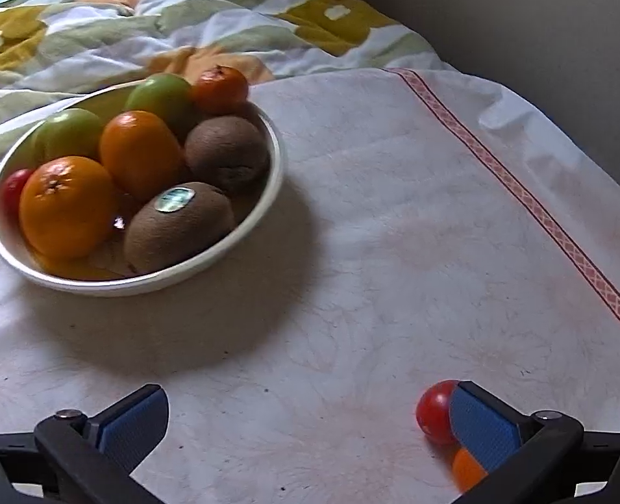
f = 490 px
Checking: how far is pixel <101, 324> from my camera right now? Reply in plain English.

I'd estimate 25.3cm.

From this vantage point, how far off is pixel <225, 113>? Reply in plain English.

It's about 31.6cm away.

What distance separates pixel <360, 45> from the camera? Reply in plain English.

That's 80.3cm.

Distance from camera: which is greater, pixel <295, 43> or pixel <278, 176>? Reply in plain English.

My answer is pixel <295, 43>.

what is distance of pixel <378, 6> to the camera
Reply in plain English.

Estimated at 119.6cm.

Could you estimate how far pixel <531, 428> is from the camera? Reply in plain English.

Its depth is about 9.6cm.

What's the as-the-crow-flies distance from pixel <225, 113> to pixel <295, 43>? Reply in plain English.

Just about 55.1cm.

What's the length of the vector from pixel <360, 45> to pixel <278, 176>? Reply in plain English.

The distance is about 61.9cm.

